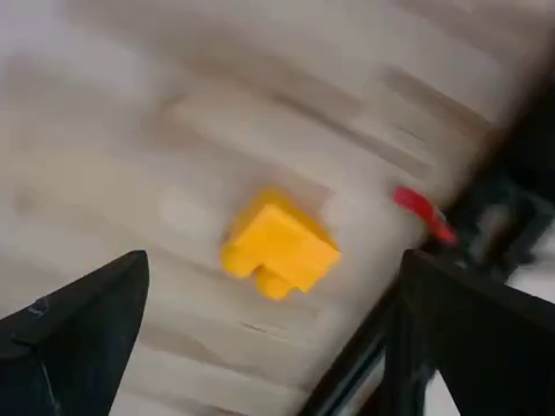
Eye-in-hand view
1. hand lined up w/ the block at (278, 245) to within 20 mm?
no
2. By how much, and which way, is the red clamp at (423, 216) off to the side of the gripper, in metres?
Roughly 0.118 m to the right for the red clamp at (423, 216).
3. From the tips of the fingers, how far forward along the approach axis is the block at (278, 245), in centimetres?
Still 12.1 cm.
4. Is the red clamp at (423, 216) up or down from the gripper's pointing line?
In the gripper's frame, the vertical direction toward the red clamp at (423, 216) is down.
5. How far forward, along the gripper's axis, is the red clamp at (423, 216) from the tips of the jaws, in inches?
Roughly 6.2 in ahead of the tips.
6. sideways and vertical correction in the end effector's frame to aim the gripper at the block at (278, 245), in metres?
To center the block at (278, 245) on the tool axis, the gripper moves 0.009 m to the right and 0.053 m down.
